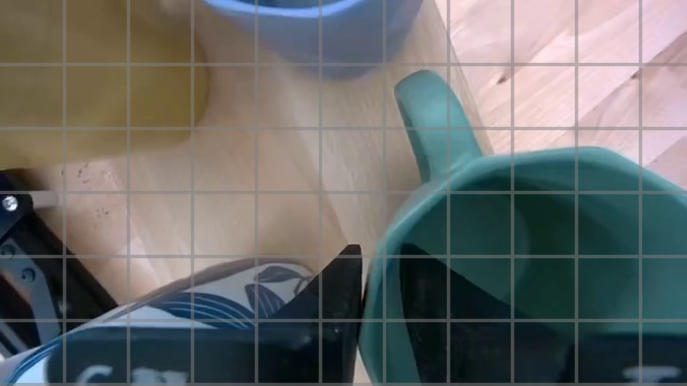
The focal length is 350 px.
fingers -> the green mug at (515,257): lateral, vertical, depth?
6.9cm right, then 2.7cm down, then 4.7cm forward
